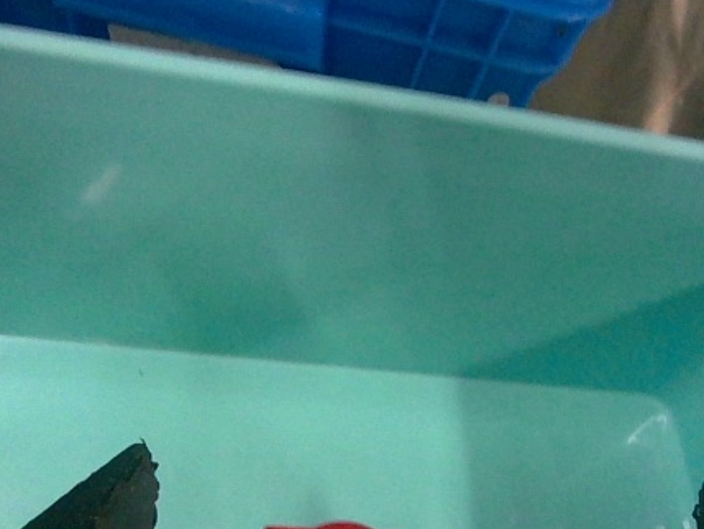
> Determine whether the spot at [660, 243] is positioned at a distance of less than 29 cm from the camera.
Yep
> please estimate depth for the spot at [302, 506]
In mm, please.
Somewhere near 176 mm.
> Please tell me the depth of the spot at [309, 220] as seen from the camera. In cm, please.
Its depth is about 14.6 cm.
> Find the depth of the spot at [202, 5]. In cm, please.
About 25.7 cm.
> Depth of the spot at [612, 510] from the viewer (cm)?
Looks like 19.1 cm.
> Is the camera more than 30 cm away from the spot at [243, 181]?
Nope
